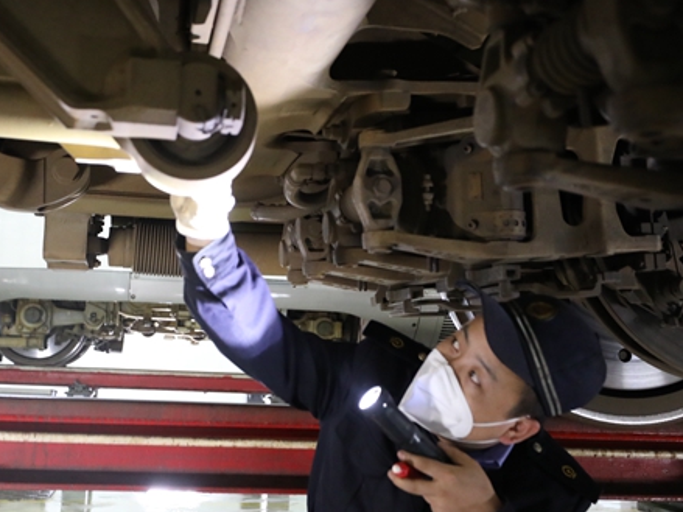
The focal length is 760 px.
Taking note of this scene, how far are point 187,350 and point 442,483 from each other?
30.9 feet

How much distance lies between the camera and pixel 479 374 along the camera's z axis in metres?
1.61

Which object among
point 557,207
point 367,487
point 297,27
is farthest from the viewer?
point 557,207

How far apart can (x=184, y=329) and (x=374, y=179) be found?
4.69 metres

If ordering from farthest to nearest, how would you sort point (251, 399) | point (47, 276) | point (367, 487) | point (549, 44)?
point (251, 399) > point (47, 276) > point (367, 487) > point (549, 44)

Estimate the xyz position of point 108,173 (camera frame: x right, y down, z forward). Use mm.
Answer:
(-780, -275, 2470)

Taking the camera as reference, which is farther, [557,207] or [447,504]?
[557,207]

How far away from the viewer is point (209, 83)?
47.1 inches

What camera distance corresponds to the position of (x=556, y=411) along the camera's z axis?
1.59 metres

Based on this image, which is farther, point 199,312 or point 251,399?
point 251,399

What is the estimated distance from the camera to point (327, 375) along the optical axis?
1.86 metres

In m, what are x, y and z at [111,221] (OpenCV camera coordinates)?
(-1.06, -0.16, 3.39)

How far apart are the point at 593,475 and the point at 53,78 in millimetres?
2715

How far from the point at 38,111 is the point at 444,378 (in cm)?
99

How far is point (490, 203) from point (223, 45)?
0.90m

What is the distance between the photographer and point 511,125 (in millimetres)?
1110

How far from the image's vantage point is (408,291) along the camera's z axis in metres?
3.24

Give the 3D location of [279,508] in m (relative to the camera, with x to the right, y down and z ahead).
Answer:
(-0.56, 2.24, 6.66)

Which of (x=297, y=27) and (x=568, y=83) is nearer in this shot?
(x=568, y=83)

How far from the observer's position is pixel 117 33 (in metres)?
1.20

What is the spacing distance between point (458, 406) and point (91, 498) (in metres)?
5.84

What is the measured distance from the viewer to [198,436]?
284 cm

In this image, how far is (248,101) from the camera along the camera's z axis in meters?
1.27
